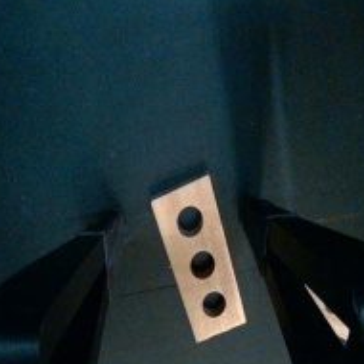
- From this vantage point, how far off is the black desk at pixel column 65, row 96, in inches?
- 5.0 inches
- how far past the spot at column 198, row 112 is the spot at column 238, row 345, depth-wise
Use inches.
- 1.6 inches
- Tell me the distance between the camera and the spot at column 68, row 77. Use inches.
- 4.9 inches
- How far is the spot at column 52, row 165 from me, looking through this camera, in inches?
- 5.4 inches
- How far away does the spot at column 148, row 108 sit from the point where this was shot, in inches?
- 5.1 inches
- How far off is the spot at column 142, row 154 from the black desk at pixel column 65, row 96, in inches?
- 1.5 inches
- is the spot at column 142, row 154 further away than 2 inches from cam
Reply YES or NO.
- YES
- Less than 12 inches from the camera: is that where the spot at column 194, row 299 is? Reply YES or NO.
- YES
